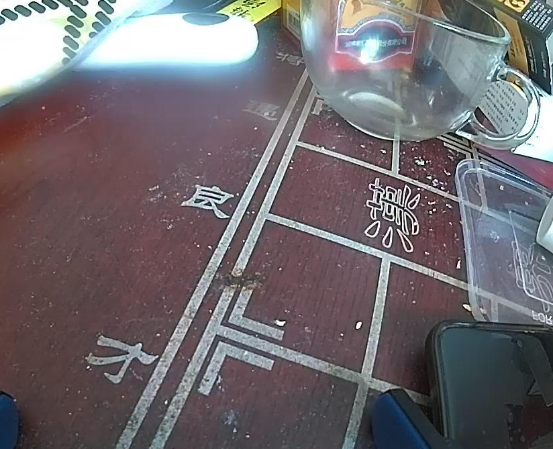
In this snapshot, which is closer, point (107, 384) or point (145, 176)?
point (107, 384)

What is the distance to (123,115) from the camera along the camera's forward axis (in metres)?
0.189

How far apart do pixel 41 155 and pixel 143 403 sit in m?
0.124

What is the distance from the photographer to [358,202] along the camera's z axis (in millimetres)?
170

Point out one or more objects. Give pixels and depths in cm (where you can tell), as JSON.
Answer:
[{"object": "phone", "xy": [513, 401], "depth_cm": 10.8}, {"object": "glass cup", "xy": [398, 52]}]

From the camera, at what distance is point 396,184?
0.601 feet

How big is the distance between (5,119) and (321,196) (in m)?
0.164

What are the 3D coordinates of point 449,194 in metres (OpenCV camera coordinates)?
(0.083, -0.016, 0.186)

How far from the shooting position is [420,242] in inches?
6.34

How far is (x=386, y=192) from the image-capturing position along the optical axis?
0.178 metres

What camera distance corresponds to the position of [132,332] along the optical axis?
0.115 meters

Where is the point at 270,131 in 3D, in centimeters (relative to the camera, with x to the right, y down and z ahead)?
(-0.2, -4.4, 19.4)

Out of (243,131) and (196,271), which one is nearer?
(196,271)

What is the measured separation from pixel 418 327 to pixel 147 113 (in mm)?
154

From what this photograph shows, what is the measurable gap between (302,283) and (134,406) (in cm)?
6.7

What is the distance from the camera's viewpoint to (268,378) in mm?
113

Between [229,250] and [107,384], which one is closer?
[107,384]

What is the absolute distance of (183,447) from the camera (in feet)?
0.313
